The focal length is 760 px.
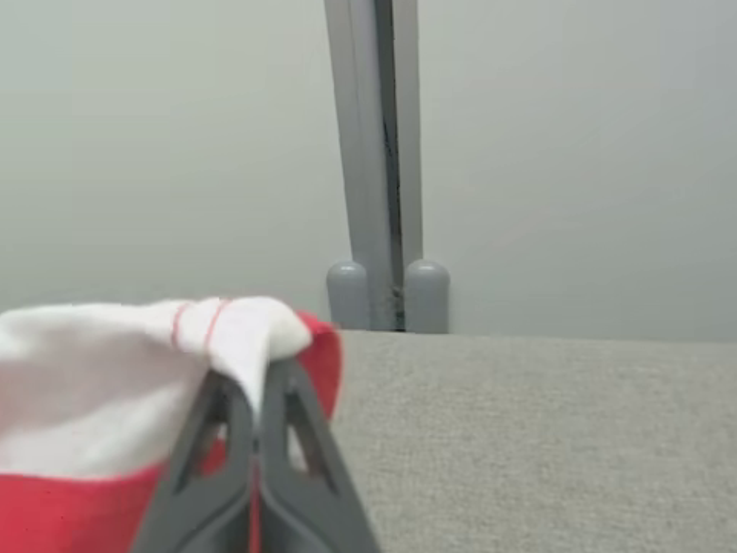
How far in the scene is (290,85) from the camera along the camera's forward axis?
2.057 feet

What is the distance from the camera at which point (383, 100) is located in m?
0.65

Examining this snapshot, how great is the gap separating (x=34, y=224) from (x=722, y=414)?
632 mm

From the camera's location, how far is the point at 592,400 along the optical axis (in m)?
0.36

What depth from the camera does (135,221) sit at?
2.335ft

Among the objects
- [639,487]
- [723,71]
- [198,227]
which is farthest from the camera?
[198,227]

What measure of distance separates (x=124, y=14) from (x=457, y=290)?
1.231 feet

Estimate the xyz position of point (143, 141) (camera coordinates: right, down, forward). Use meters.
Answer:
(-0.202, -0.122, 0.667)

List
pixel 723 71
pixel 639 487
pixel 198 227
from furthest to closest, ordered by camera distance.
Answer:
pixel 198 227 > pixel 723 71 > pixel 639 487

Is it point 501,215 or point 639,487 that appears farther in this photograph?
point 501,215

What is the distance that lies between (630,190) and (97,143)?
45.7cm

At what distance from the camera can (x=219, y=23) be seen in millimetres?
607

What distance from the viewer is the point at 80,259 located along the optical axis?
745 millimetres

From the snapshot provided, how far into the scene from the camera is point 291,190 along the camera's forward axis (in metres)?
0.68

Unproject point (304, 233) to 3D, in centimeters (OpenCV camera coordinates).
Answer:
(-6.1, -4.0, 69.8)

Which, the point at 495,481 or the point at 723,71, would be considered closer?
the point at 495,481

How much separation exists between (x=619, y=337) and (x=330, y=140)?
1.038 ft

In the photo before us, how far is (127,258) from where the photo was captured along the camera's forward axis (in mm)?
738

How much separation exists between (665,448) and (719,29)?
36.3 cm

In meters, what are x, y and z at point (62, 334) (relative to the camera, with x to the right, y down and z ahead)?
(-0.044, 0.008, 0.104)

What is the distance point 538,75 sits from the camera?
60.4 cm

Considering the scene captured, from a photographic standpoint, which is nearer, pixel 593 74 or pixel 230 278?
pixel 593 74

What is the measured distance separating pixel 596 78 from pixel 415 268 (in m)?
0.21
